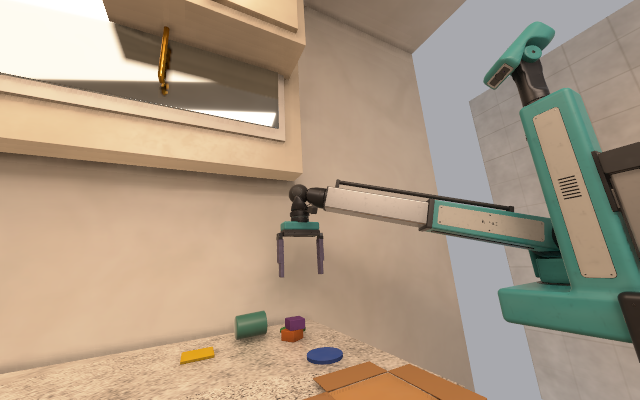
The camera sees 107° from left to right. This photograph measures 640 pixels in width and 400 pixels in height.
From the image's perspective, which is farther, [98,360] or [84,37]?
[84,37]

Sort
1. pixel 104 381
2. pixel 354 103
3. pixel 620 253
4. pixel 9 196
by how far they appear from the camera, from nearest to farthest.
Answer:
pixel 620 253, pixel 104 381, pixel 9 196, pixel 354 103

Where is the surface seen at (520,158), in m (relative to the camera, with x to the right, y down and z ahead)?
(1.758, -0.364, 2.110)

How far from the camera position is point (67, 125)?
2.339 ft

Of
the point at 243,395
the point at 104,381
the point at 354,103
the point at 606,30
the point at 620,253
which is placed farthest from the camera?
the point at 606,30

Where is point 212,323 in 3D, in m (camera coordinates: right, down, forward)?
(-0.389, 0.447, 0.871)

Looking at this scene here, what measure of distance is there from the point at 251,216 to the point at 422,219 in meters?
0.673

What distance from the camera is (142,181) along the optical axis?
88.2 centimetres

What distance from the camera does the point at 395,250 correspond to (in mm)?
1340

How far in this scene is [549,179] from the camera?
1.980ft

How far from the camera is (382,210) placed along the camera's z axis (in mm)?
779

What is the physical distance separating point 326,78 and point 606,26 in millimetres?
2063

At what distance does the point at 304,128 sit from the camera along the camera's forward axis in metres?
1.267

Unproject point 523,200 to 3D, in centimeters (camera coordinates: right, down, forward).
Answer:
(175.2, 0.4, 207.2)

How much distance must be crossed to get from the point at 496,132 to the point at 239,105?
2.425 metres

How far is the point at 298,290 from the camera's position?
1.041m

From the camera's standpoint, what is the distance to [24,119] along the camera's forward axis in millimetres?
673

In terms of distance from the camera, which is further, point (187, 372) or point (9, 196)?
point (9, 196)

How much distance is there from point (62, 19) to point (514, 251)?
303.0 centimetres

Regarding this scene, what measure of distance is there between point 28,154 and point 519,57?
1452 millimetres

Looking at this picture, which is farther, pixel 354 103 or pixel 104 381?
pixel 354 103

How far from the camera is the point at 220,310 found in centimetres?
89.2

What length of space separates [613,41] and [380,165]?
74.76 inches
